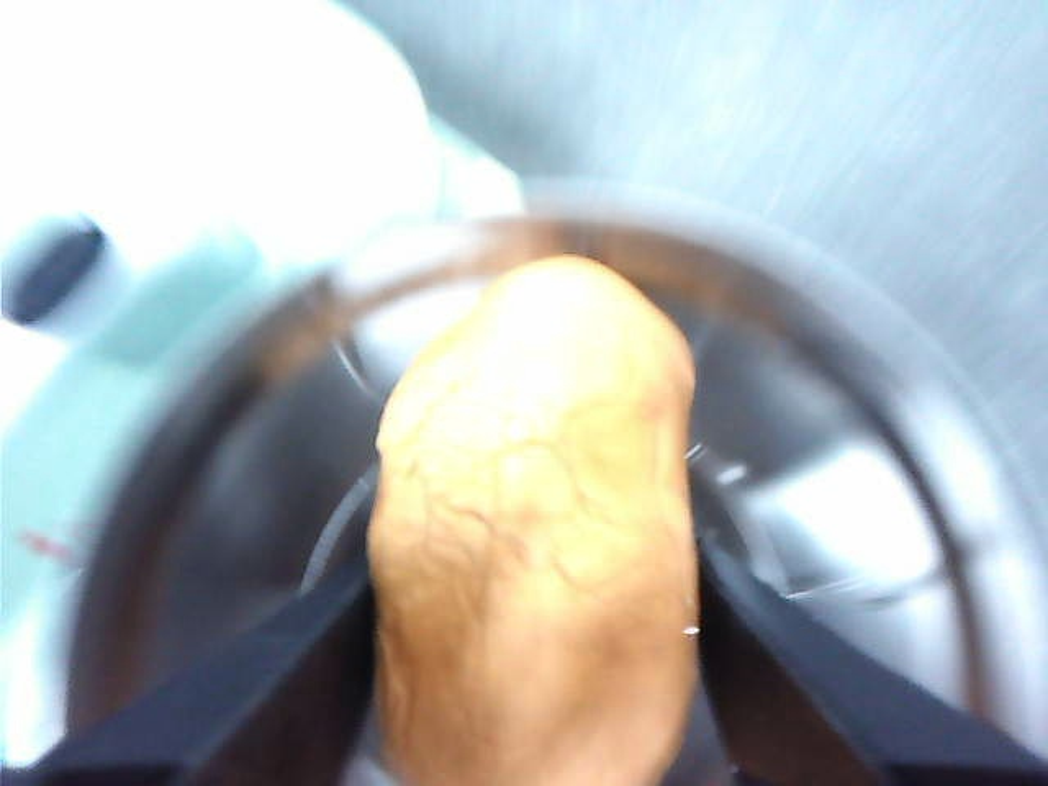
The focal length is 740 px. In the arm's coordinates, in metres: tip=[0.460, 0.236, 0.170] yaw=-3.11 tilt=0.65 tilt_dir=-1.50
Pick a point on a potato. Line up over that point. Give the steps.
Potato: pixel (533, 542)
Going straight down, the gripper lands at: (543, 568)
Offset right in the image: about -0.001 m
Offset up in the image: about 0.002 m
Image right, in the arm's axes = (cos(yaw), sin(yaw)) = (cos(-3.11), sin(-3.11)) = (-1.000, -0.032)
Image up, in the arm's axes = (-sin(yaw), cos(yaw)) = (0.032, -1.000)
Move = offset right * image right + offset up * image up = -0.001 * (-1.000, -0.032) + 0.002 * (0.032, -1.000) = (0.001, -0.002) m
New position = tip + move = (0.460, 0.236) + (0.001, -0.002) = (0.461, 0.234) m
Distance to move = sqrt(0.001^2 + (-0.002)^2) = 0.002 m
Lined up to begin with (within 0.02 m)? 0.002 < 0.02, so yes
